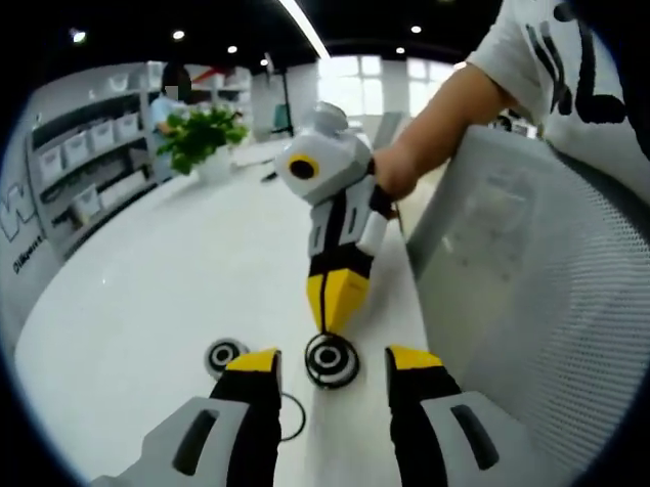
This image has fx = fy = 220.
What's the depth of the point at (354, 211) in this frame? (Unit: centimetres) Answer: 18.0
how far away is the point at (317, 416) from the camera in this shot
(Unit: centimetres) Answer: 12.4
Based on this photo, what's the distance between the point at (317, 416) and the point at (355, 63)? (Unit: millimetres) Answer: 5594
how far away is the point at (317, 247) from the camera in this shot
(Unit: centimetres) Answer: 20.1
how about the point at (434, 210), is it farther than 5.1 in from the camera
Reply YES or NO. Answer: YES.
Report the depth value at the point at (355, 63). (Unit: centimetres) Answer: 369.3
